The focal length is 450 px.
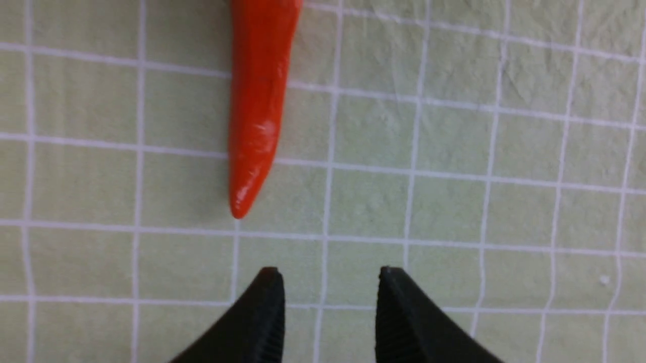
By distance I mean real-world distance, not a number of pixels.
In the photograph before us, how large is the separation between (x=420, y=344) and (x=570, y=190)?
0.240 metres

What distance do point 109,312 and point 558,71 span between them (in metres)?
0.277

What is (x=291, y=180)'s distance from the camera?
0.239 meters

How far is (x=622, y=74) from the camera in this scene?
277mm

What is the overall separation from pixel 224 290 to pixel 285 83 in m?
0.111

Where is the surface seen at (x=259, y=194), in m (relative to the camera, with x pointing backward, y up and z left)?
(-0.236, -0.004, 0.034)

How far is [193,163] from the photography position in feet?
0.742

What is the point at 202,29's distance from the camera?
22.0cm

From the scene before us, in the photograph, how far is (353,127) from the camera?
0.797ft

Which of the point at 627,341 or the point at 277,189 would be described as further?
the point at 627,341

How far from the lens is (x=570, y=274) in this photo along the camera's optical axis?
28.4 centimetres

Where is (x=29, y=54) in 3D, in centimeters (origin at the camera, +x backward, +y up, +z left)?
(-20.4, 6.0, 13.2)

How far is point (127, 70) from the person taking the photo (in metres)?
0.214

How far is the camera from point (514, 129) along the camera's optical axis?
0.867 ft

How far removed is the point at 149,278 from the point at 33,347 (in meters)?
0.063

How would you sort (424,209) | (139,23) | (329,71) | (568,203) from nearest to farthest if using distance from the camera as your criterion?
(139,23) → (329,71) → (424,209) → (568,203)

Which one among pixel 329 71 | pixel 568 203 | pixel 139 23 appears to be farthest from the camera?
pixel 568 203

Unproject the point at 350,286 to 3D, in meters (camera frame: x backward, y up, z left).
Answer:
(-0.253, -0.055, -0.014)

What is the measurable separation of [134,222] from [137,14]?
0.321ft

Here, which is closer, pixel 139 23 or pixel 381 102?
pixel 139 23

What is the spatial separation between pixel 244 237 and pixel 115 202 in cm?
6.4

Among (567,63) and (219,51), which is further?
(567,63)

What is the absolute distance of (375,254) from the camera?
255 millimetres
